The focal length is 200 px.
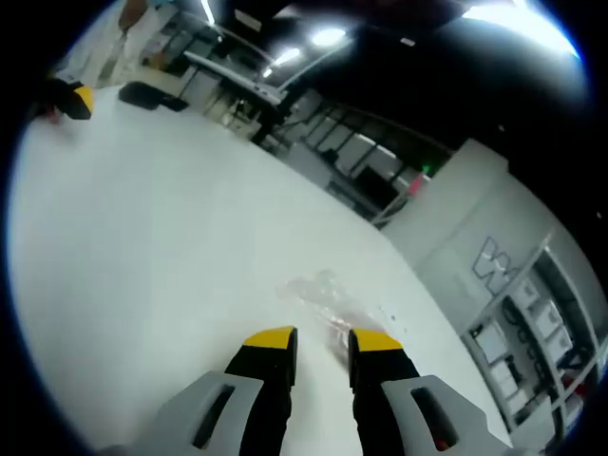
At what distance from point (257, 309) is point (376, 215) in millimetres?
2594

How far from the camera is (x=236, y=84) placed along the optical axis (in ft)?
1.05

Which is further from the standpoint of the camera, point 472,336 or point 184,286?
point 472,336

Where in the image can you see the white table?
[142,238]

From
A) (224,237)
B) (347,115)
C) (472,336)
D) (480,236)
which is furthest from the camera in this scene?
(347,115)

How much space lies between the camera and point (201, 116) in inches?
14.10

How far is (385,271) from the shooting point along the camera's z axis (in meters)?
0.46

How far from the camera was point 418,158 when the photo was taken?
3.14 metres

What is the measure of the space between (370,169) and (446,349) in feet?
10.06

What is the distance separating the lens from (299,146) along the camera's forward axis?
7.956 feet

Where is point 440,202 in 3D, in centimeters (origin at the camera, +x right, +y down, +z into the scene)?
(152.1, -41.1, 214.6)

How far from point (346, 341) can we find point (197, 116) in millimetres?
505

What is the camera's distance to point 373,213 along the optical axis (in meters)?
2.55

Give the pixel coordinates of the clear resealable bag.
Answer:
(321, 296)

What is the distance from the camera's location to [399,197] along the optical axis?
242.9cm

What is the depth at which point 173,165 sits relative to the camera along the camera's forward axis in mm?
171

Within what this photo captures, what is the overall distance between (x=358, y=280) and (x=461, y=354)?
0.55 m

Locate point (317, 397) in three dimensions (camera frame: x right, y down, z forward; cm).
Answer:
(0.0, 11.0, 10.4)

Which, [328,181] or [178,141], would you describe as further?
[328,181]
